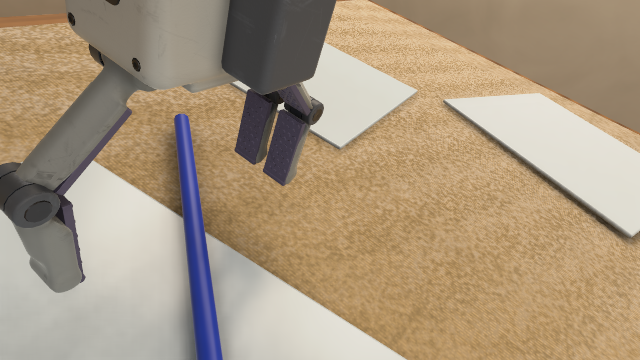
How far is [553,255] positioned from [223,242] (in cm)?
28.0

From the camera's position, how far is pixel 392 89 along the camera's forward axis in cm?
52.1

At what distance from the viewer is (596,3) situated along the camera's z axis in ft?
5.867

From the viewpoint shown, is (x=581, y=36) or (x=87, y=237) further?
(x=581, y=36)

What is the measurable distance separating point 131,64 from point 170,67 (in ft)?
0.042

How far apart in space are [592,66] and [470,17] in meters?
0.624

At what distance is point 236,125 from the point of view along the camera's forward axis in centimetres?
36.5

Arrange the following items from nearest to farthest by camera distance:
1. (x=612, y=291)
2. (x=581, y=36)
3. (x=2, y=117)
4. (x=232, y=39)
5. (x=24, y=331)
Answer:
(x=232, y=39), (x=24, y=331), (x=2, y=117), (x=612, y=291), (x=581, y=36)

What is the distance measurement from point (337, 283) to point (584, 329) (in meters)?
0.186

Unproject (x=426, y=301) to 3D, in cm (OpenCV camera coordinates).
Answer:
(7.1, 8.1, 26.8)

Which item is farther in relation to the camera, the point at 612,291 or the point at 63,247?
the point at 612,291

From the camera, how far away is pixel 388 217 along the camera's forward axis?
325mm

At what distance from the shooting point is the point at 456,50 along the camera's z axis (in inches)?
30.11

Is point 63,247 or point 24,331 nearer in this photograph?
point 63,247

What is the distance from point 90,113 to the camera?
0.136 metres

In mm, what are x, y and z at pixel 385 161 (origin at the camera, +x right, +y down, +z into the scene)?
(63, -18, 389)

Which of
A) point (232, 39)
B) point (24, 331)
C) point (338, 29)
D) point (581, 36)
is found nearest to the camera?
point (232, 39)

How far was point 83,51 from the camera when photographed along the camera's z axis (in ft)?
1.274

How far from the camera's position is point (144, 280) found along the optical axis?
0.218m

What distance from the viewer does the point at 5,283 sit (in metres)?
0.196

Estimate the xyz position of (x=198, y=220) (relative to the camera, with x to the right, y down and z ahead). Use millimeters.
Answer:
(-74, 25, 246)

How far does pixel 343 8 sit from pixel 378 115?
407 mm

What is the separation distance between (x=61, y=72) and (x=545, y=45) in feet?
7.071
